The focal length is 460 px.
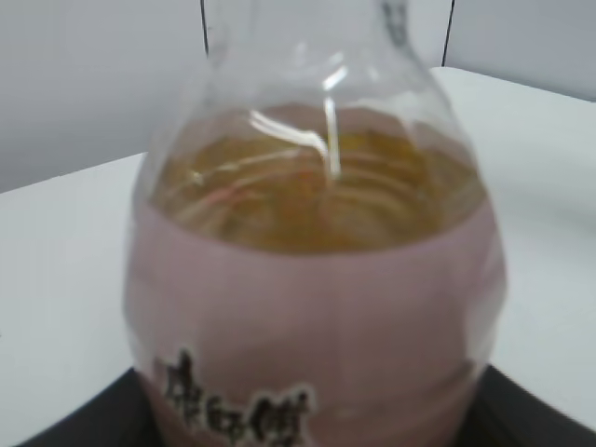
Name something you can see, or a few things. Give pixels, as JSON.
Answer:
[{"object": "bottle", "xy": [317, 278]}]

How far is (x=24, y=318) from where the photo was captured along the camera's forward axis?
0.259 meters

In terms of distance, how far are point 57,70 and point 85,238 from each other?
0.227 metres

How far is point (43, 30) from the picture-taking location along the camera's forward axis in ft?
1.429

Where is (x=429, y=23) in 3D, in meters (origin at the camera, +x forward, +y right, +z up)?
(0.693, 0.198, 0.277)

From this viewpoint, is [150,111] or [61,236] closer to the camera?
[61,236]

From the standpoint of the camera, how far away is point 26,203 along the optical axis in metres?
0.358

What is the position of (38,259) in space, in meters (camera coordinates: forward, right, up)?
(0.301, -0.169, -0.033)

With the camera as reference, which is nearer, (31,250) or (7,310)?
(7,310)

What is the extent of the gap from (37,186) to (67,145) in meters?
0.128

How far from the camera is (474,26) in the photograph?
68.8 centimetres

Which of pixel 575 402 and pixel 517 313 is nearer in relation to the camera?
pixel 575 402

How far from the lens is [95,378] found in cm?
22.6

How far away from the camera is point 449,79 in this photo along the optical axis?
648mm

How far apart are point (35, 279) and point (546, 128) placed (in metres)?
0.503

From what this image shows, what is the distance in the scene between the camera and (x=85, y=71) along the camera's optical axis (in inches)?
18.62

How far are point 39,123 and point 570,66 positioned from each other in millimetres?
650

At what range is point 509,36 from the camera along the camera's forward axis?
2.157 ft
